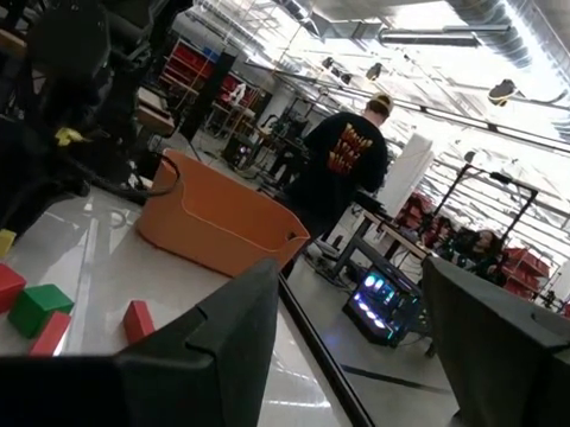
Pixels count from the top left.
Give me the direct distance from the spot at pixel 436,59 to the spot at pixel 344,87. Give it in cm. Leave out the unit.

116.6

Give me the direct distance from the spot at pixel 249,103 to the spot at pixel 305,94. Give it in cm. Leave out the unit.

75.0

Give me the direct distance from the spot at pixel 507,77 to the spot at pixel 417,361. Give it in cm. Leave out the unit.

317.0

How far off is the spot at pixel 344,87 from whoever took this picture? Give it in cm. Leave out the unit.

507.6

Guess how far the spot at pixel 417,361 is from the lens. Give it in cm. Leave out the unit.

325.5

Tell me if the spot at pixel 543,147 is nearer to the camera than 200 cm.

no

